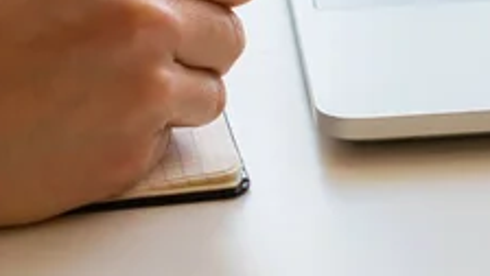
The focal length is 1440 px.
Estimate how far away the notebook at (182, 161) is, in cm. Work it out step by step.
Edges: (98, 205), (242, 158)
Real size ≈ 5.8 cm
Apparent size = sqrt((242 - 98)^2 + (205 - 158)^2) = 151 px
Distance = focal length * real size / apparent size = 1440 * 5.8 / 151 = 55.3 cm
